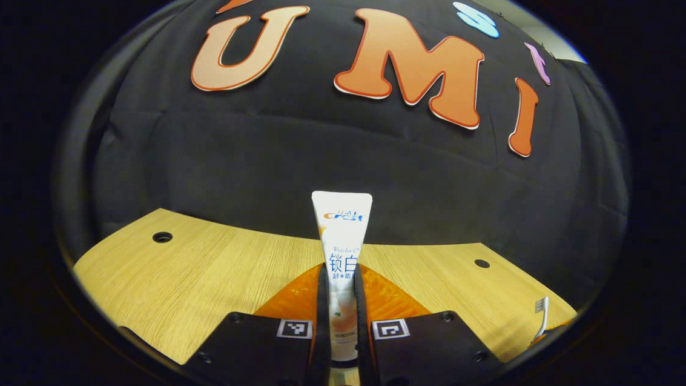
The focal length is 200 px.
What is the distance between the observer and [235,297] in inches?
10.04

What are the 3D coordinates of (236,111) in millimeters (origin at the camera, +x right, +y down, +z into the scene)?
(-246, -212, 362)

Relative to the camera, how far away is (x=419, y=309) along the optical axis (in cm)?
8.0

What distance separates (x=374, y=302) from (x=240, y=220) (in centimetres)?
48.0

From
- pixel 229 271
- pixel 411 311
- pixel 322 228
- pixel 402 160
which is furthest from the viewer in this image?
pixel 402 160

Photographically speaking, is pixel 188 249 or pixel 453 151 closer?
pixel 188 249

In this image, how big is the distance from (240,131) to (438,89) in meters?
0.49

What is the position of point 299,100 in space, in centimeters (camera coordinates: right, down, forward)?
(-9.5, -22.7, 37.0)

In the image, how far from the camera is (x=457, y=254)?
0.51 m

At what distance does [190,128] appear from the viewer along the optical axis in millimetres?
357

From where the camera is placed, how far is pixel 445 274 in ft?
1.35

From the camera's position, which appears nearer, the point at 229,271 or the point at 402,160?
the point at 229,271

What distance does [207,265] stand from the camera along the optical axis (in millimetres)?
306

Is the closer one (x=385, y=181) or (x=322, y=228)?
(x=322, y=228)

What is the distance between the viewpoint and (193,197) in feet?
1.41

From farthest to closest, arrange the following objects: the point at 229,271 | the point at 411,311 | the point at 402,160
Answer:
the point at 402,160
the point at 229,271
the point at 411,311

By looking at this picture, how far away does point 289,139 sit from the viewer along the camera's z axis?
0.40m

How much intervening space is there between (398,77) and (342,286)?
1.508 ft

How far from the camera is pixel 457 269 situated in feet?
1.43

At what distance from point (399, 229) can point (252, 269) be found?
15.53 inches

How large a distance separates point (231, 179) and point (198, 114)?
21.6 cm

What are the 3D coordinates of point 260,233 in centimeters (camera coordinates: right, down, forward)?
(-22.5, 12.7, 48.7)

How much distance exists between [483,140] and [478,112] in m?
0.09
